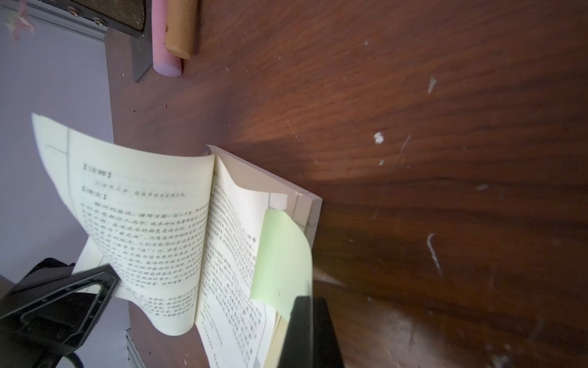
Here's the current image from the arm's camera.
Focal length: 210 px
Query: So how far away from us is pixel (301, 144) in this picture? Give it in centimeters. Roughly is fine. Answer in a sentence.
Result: From the lens, pixel (301, 144) is about 13 cm away.
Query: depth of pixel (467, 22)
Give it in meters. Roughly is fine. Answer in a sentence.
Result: The range from the camera to pixel (467, 22) is 0.08 m.
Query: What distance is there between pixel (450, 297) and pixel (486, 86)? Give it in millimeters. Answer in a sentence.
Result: Measured point to point, pixel (450, 297) and pixel (486, 86) are 76 mm apart.
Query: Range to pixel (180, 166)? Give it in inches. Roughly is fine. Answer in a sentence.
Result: The range from the camera to pixel (180, 166) is 5 in.
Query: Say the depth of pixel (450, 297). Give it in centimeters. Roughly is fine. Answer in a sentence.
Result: Pixel (450, 297) has a depth from the camera of 8 cm.
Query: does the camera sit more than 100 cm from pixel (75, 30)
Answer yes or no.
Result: No.
